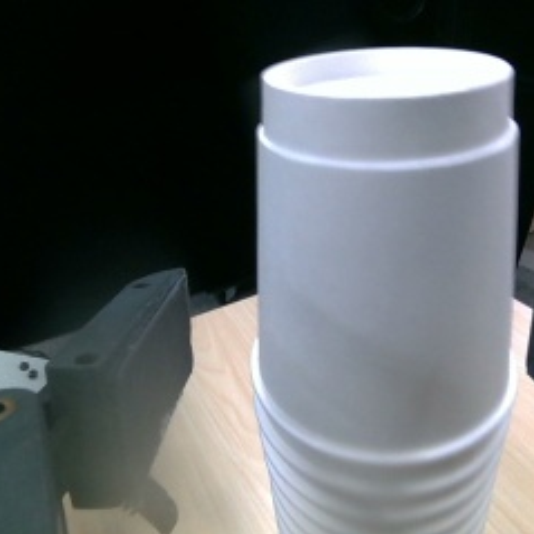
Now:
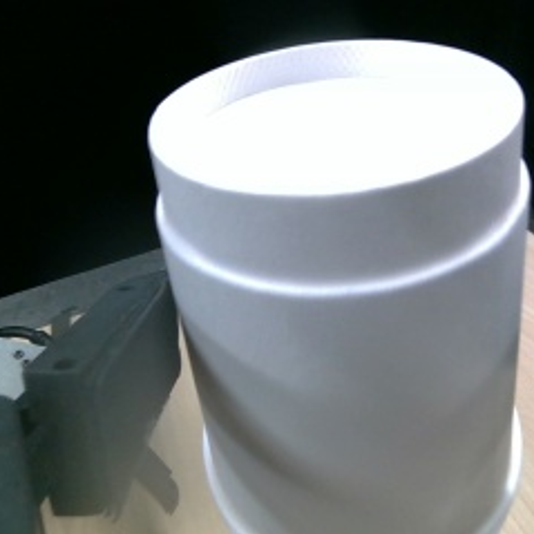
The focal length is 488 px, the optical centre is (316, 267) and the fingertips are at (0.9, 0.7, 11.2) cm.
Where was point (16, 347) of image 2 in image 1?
[21, 359]
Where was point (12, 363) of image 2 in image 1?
[18, 374]
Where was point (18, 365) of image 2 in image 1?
[25, 376]
